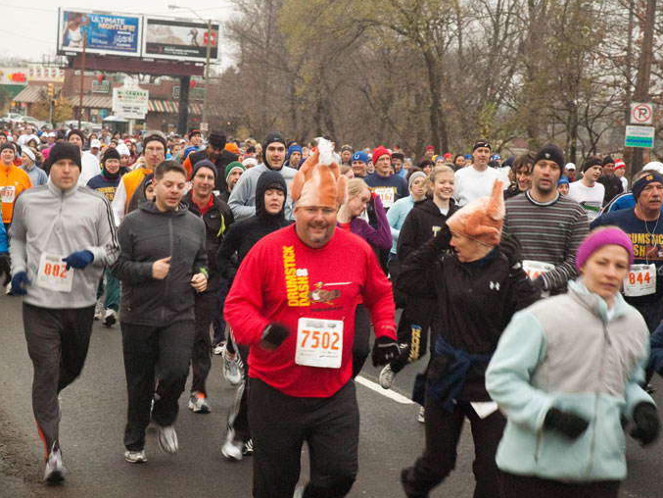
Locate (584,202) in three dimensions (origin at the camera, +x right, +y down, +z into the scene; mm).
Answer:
(3821, -704, 14456)

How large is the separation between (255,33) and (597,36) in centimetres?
2731

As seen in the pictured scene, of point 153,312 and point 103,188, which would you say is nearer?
point 153,312

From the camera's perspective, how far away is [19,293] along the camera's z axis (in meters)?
6.09

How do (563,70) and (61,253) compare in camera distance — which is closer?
(61,253)

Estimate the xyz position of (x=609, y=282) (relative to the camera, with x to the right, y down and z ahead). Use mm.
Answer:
(1096, 133, 3767)

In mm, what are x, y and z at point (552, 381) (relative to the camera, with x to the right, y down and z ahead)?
(873, 524, 3767)

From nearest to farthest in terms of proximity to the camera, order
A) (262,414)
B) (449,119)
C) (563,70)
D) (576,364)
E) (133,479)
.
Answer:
(576,364), (262,414), (133,479), (563,70), (449,119)

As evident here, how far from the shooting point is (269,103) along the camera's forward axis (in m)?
48.7

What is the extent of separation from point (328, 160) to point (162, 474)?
2671 mm

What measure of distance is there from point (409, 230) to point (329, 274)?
2.63 metres

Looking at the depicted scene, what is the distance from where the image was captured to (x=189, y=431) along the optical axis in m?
7.29

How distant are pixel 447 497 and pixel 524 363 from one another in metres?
2.55

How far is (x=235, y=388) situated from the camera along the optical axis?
870cm

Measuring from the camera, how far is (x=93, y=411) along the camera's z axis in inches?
307

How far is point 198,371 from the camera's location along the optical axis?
7.77 meters

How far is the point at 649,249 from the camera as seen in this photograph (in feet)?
24.8

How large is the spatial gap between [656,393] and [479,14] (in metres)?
27.4

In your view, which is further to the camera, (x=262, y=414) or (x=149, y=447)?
(x=149, y=447)

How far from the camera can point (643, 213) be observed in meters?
7.51

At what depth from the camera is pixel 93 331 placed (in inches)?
436

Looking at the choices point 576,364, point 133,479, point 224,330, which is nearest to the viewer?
point 576,364

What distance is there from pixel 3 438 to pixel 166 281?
1.82 meters
